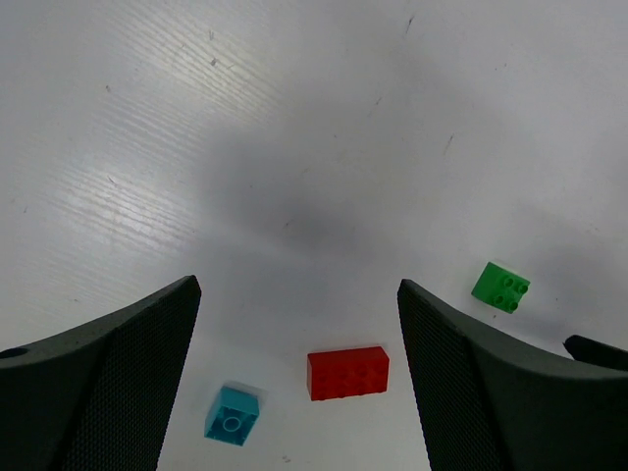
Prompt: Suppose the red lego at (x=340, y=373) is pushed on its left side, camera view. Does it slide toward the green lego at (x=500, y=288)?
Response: yes

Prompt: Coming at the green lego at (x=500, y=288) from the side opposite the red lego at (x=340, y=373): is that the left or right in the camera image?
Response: right

